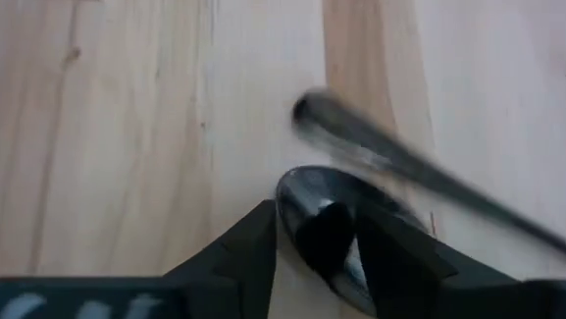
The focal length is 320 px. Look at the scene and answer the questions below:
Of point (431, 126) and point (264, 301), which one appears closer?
point (264, 301)

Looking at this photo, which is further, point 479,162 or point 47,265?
point 479,162

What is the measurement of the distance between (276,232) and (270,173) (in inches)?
0.90

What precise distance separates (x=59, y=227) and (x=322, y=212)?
0.085 metres

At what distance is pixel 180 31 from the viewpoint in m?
0.125

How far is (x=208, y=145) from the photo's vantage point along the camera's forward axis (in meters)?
0.115

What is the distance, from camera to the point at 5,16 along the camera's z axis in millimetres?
118

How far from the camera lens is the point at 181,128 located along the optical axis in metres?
0.116

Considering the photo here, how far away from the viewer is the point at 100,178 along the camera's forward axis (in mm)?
108

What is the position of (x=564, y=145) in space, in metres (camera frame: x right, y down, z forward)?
(0.121, -0.006, 0.134)

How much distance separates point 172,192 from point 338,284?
0.206 feet

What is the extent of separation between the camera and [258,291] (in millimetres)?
76

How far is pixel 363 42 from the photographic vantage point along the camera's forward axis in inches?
5.30

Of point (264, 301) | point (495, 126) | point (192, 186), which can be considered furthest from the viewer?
point (495, 126)

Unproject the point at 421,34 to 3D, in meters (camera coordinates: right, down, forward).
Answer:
(0.061, -0.055, 0.140)

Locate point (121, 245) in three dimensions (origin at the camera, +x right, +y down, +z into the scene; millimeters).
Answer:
(-53, 28, 103)

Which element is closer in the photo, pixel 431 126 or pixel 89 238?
pixel 89 238

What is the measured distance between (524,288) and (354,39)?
117 mm

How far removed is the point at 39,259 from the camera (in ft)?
0.325

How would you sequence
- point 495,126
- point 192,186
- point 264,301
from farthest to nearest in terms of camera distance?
point 495,126
point 192,186
point 264,301

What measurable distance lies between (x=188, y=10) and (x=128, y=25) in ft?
0.078

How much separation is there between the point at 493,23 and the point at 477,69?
1.12 inches

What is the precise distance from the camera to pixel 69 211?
0.341 ft
